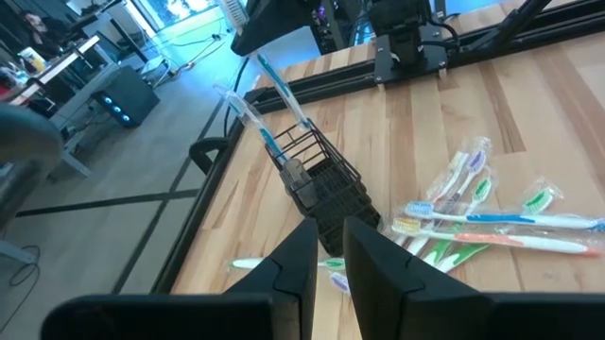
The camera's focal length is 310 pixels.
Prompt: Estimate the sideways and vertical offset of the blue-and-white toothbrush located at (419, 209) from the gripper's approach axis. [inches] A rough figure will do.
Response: 5 in right; 4 in down

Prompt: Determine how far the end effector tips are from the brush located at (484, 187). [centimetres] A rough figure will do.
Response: 32 cm

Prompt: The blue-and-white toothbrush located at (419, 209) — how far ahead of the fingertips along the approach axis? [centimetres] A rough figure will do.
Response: 22 cm

